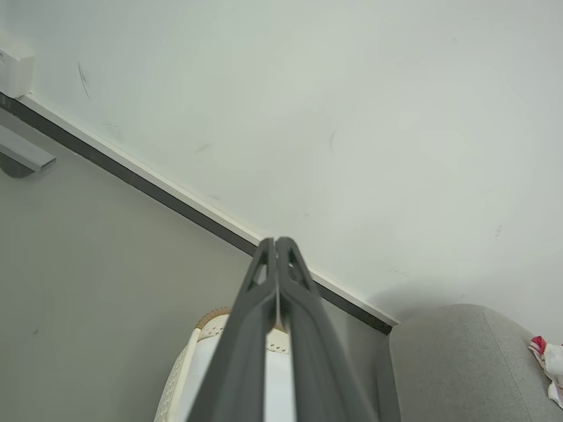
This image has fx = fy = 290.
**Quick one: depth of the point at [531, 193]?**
583 millimeters.

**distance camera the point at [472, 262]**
701 millimeters.

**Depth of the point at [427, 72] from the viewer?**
490 millimeters.

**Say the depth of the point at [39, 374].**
361 millimeters.

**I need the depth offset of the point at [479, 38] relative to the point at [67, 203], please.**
-100 millimeters.

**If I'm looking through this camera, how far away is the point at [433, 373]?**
557 millimeters.

